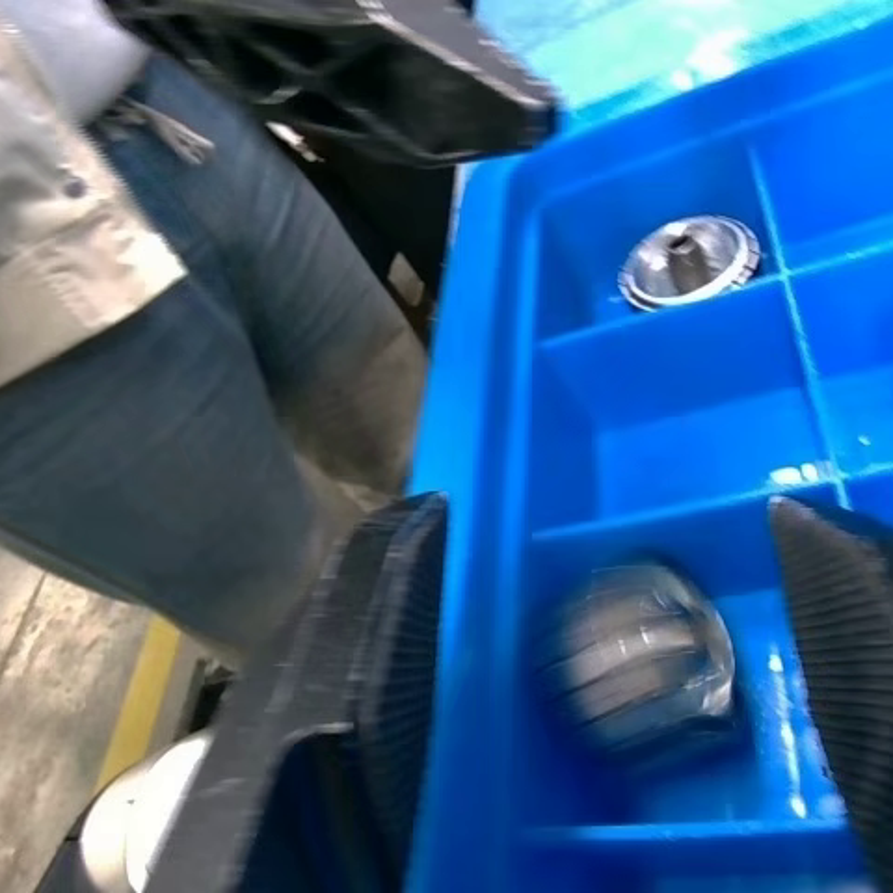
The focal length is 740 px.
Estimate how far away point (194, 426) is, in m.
0.458
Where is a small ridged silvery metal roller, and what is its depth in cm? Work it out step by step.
Position in the image: (637, 655)
Endpoints: (573, 597), (718, 742)
Size in the image = √((718 - 573)² + (742 - 597)²) = 205 px
Real size ≈ 3.4 cm
Distance from the camera = focal length × real size / size in the image = 740 × 3.4 / 205 = 12.3 cm
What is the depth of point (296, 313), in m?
0.579
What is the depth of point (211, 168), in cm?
47.0
